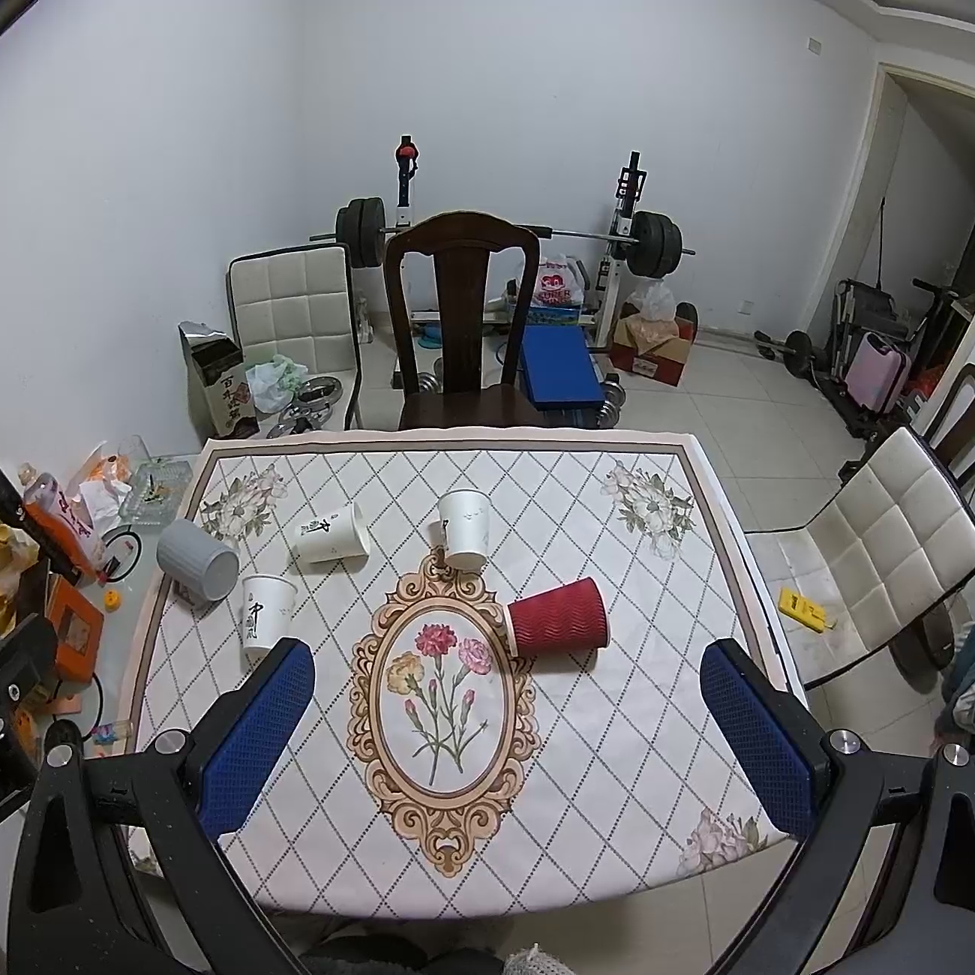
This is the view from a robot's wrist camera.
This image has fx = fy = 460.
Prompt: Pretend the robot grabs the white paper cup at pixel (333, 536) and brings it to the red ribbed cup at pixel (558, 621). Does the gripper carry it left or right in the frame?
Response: right

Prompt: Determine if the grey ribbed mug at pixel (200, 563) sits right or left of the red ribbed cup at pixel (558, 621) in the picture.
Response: left

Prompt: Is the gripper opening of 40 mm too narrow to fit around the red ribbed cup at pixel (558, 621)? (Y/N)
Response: Y

